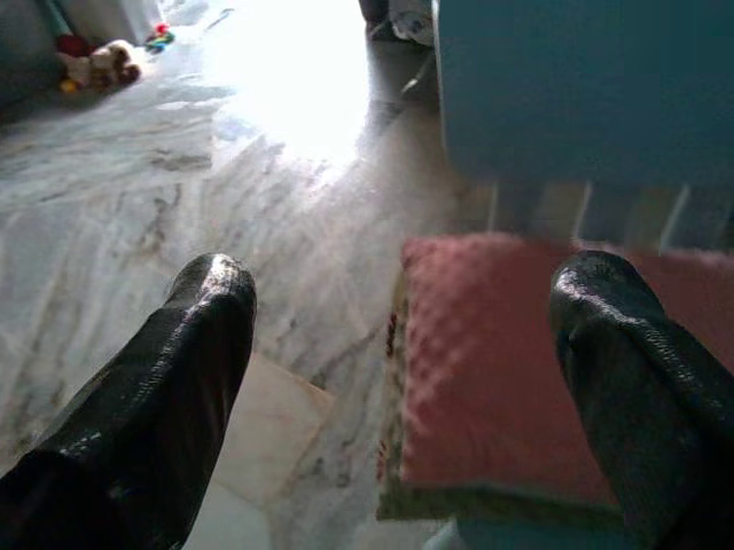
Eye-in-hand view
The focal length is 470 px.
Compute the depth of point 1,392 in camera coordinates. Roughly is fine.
0.83 m.
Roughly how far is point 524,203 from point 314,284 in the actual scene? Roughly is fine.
0.56 m.
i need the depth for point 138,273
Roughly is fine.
0.98 m.
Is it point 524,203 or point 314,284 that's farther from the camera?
Point 314,284.
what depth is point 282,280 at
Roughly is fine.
0.94 m.
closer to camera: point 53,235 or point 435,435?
Point 435,435.
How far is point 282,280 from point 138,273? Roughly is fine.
0.31 m.
